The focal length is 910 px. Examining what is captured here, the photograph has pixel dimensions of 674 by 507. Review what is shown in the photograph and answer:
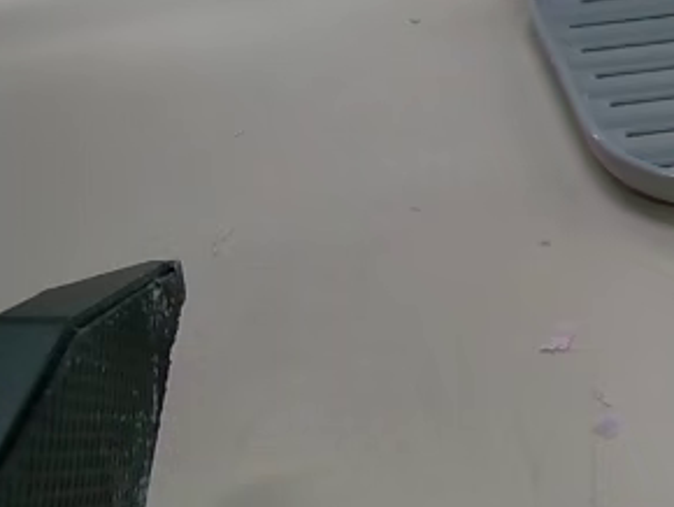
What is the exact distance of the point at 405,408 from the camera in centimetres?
13.2

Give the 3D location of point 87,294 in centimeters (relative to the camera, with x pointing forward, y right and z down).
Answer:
(8.9, -2.4, 0.4)

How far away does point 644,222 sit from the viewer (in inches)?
6.21

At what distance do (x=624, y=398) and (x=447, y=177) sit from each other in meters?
0.064

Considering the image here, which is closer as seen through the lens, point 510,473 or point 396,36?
point 510,473

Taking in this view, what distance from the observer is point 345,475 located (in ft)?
0.405

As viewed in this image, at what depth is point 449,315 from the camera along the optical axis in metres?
0.146

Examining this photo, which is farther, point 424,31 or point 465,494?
point 424,31

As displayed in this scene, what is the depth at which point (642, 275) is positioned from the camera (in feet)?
0.484

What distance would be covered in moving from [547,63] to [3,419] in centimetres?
16.8

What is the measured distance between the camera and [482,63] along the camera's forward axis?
0.700ft

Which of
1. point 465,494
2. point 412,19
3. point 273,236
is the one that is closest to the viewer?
point 465,494

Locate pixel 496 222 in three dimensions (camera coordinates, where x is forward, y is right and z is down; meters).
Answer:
(0.164, 0.029, -0.006)

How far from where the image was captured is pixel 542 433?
0.125 meters

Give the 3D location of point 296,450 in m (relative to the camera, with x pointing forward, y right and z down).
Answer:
(0.128, -0.005, 0.027)

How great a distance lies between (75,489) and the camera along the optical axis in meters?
0.074

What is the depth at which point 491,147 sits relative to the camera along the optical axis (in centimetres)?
18.4

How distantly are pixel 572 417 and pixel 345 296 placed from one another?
0.044 meters

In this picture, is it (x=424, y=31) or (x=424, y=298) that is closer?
(x=424, y=298)

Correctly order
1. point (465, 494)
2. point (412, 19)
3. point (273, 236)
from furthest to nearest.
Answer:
point (412, 19)
point (273, 236)
point (465, 494)

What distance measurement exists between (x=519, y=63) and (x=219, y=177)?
0.248 feet

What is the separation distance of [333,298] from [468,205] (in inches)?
1.33

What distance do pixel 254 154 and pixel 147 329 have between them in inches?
4.05
